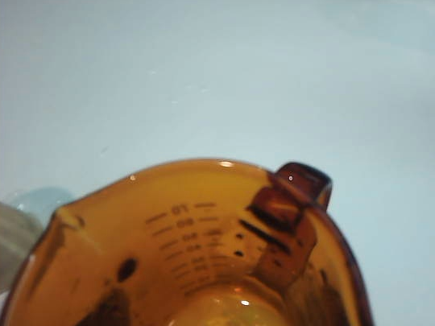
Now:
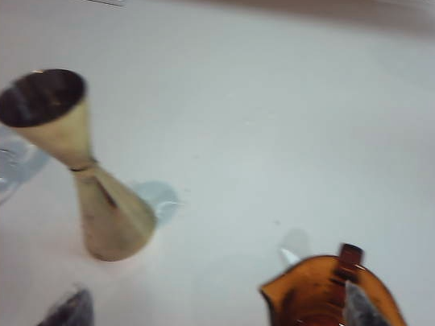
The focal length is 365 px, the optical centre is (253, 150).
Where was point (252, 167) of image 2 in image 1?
[177, 153]
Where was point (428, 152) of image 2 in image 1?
[392, 110]
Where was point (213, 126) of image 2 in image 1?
[128, 110]
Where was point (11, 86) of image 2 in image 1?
out of view
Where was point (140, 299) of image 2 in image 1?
out of view
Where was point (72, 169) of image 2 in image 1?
out of view
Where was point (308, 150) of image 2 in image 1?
[247, 125]
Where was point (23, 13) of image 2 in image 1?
out of view
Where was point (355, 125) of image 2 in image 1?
[303, 89]
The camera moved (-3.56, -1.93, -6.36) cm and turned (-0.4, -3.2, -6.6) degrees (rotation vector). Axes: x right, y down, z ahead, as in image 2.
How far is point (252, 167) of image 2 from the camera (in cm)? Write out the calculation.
Same point in image 1: (177, 153)
Lens distortion: small
Without the rotation = (177, 153) rotated by (0.4, 3.2, 6.6) degrees = (198, 143)
Disparity in x = 198 − 252 = -54 px
Pixels from centre = 198 − 253 = -55 px
Depth = (focal length × move right − pixels from centre × move ahead) / disparity = (365 × (-3.56) − (-55) × (-6.36)) / (-54) = (-1299.4 − 349.8) / (-54) = -1649.2 / (-54) = 30.5 cm
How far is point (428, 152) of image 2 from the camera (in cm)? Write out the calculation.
Same point in image 1: (392, 110)
Lens distortion: small
Without the rotation = (392, 110) rotated by (0.4, 3.2, 6.6) degrees = (420, 124)
Disparity in y = 124 − 152 = -28 px
Pixels from centre = 124 − 150 = -26 px
Depth = (focal length × move down − pixels from centre × move ahead) / disparity = (365 × (-1.93) − (-26) × (-6.36)) / (-28) = (-704.45 − 165.36) / (-28) = -869.81 / (-28) = 31.1 cm
